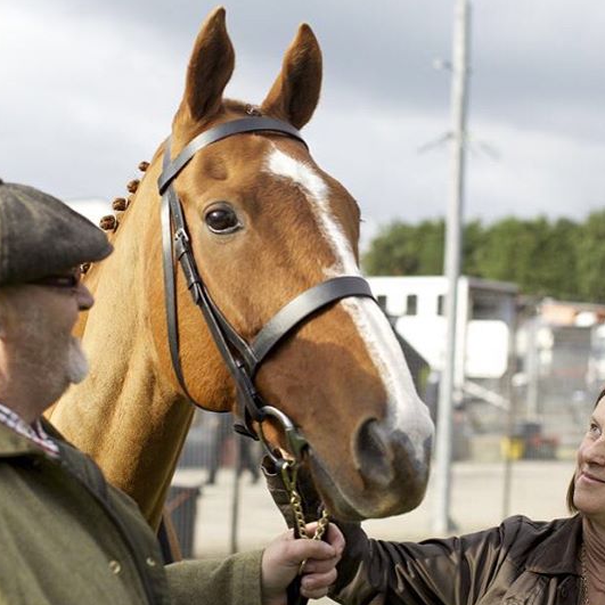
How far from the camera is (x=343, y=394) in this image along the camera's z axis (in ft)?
7.59

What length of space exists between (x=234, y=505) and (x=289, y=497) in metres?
7.26

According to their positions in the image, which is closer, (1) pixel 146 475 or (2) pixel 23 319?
(2) pixel 23 319

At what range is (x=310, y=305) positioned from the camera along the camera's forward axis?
2.43 meters

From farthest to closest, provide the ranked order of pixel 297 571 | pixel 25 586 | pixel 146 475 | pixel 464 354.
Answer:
pixel 464 354
pixel 146 475
pixel 297 571
pixel 25 586

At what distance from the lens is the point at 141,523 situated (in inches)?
78.6

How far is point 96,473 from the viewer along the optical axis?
76.1 inches

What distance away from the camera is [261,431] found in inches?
100

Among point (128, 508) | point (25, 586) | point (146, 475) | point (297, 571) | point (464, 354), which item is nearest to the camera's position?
point (25, 586)

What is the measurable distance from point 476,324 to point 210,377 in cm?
1949

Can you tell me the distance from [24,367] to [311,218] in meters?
0.98

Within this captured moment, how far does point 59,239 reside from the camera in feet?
5.73

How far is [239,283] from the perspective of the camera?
2.61 meters

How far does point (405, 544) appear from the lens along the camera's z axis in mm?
3181

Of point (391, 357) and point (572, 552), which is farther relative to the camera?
point (572, 552)

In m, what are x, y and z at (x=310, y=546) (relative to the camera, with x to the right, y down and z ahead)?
(0.02, 0.53, 2.34)

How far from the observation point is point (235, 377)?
261 cm

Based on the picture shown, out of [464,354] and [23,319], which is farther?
[464,354]

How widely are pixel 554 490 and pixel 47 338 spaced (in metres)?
13.5

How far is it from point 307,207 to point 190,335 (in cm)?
46

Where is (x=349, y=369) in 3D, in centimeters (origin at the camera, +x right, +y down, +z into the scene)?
(10, 15, 233)

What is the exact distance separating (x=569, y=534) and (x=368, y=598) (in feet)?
1.95

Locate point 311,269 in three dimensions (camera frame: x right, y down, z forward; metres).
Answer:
(0.02, -0.08, 2.49)
